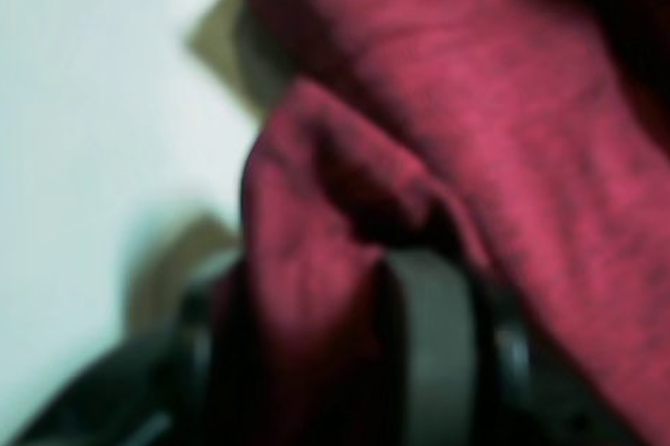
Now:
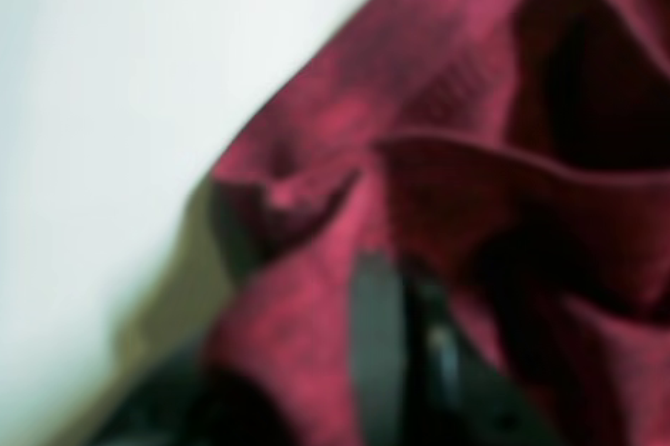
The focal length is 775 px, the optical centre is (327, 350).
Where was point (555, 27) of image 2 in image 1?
out of view
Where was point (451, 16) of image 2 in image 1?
out of view
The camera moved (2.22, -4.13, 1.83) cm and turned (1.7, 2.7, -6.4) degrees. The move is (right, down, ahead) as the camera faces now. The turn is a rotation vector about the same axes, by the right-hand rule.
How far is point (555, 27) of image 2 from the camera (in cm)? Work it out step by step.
Same point in image 1: out of view, so can't triangulate
Depth ≈ 12.1 cm
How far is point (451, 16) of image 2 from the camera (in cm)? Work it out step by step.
Same point in image 1: out of view, so can't triangulate
Depth ≈ 11.8 cm
